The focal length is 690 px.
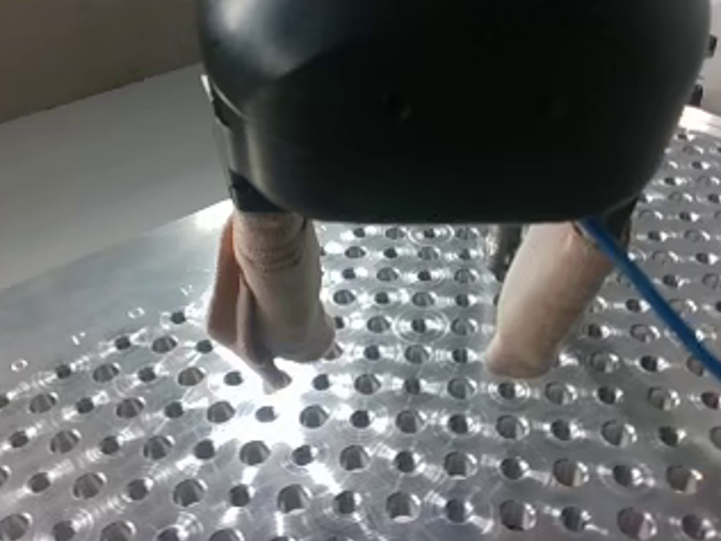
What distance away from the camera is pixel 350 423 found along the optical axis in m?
0.20

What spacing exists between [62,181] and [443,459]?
76.83 inches

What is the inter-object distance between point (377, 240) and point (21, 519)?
153 millimetres

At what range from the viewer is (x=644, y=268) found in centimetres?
24.6

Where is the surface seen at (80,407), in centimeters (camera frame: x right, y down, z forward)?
(-8.5, 4.2, 21.3)

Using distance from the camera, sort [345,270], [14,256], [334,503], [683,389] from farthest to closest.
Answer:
[14,256] → [345,270] → [683,389] → [334,503]

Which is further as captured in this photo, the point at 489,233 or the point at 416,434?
the point at 489,233

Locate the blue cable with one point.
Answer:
(685, 338)

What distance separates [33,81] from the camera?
231.5 centimetres

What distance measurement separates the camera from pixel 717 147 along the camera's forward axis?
0.32 m

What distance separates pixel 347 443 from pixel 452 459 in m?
0.03

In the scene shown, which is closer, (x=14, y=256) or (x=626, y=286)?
(x=626, y=286)

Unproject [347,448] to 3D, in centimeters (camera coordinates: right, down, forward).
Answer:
(-0.3, 5.0, 19.2)

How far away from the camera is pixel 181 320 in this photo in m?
0.24

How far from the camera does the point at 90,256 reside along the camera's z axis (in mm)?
282

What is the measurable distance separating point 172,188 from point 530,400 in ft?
5.75

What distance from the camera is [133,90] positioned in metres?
2.45

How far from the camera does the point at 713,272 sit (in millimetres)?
242
